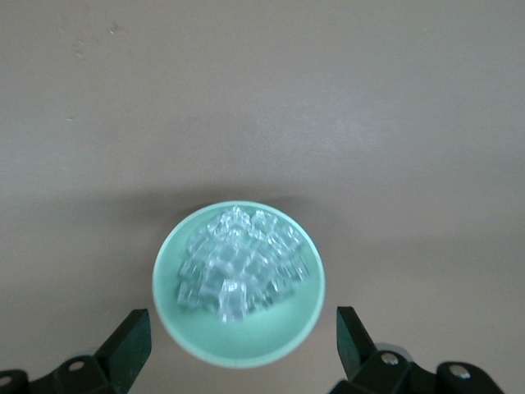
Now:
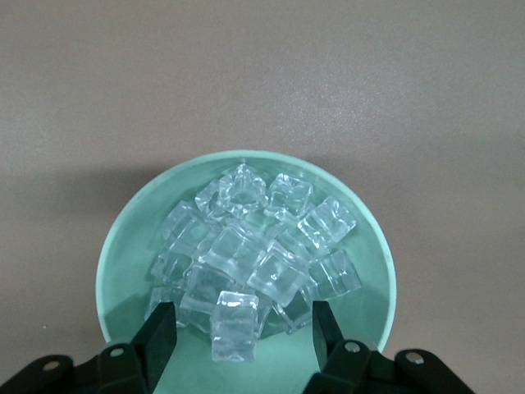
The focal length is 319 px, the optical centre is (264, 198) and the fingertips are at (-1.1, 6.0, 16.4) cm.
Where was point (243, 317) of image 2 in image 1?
[237, 296]
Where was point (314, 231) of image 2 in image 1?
[278, 245]
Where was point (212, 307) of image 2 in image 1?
[218, 292]
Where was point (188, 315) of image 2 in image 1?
[204, 298]
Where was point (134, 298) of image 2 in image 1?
[171, 288]
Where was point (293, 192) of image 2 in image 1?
[264, 223]
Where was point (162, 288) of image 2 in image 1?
[186, 282]
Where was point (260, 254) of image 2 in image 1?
[247, 260]
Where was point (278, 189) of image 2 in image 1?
[256, 221]
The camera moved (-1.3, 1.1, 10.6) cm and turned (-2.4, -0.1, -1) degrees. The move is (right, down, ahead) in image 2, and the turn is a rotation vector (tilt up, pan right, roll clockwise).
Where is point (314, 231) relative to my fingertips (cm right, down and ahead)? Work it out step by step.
Match in image 1: (278, 245)
Lens distortion: small
Without the rotation = (278, 245) rotated by (2.4, 0.1, 1) degrees = (278, 232)
Shift in x = 278 - 314 = -36 px
Pixels from centre = 278 - 264 = 14 px
Depth = (focal length · move right - pixels from centre · move ahead) / shift = (319 · (-1.3) - 14 · 10.6) / (-36) = (-414.7 - 148.4) / (-36) = -563.1 / (-36) = 15.6 cm
Right of the camera = (x - centre x) · depth / focal length = (314 - 264) · 15.6 / 319 = 2.4 cm
Down from the camera = (y - centre y) · depth / focal length = (231 - 198) · 15.6 / 319 = 1.6 cm
From the fingertips = (right, down, depth) - fingertips = (2.4, 1.6, 15.6) - (-1.1, 6.0, 16.4) = (3.5, -4.4, -0.8) cm
Between the fingers? no
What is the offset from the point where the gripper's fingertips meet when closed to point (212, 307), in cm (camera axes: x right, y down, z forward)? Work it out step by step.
Match in image 1: (218, 292)
Lens distortion: small
Without the rotation = (218, 292) rotated by (2.4, 0.1, 1) degrees = (218, 277)
Shift in y = 277 - 307 = -30 px
Pixels from centre = 277 - 198 = 79 px
Depth = (focal length · move down - pixels from centre · move ahead) / shift = (319 · 1.1 - 79 · 10.6) / (-30) = (350.9 - 837.4) / (-30) = -486.5 / (-30) = 16.2 cm
Right of the camera = (x - centre x) · depth / focal length = (212 - 264) · 16.2 / 319 = -2.6 cm
Down from the camera = (y - centre y) · depth / focal length = (307 - 198) · 16.2 / 319 = 5.5 cm
From the fingertips = (right, down, depth) - fingertips = (-2.6, 5.5, 16.2) - (-1.1, 6.0, 16.4) = (-1.5, -0.5, -0.2) cm
Between the fingers? yes
